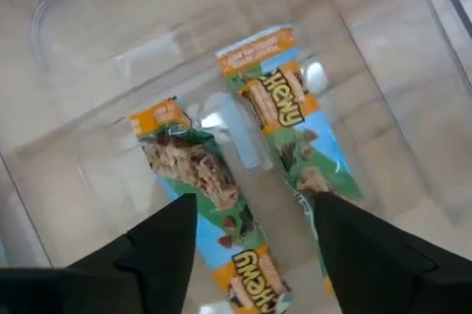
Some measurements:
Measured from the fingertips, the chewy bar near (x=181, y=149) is 71 mm away.
